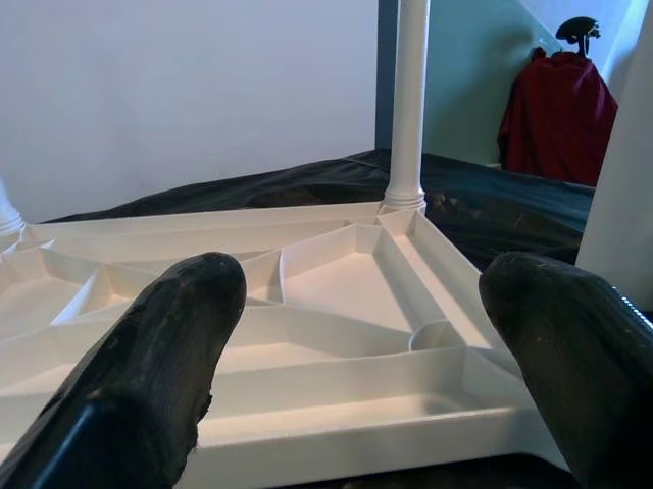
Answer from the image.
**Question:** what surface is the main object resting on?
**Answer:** it's resting on a wrinkled black sheet.

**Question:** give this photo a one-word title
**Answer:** underside

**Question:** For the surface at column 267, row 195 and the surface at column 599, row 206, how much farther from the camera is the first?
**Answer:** 40.0 cm

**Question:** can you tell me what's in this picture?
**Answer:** two black gripper fingers reach toward a white piece with raised ribs and upright posts, with something draped in dark red in the background.

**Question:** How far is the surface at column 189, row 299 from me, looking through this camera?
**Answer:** 7.4 cm

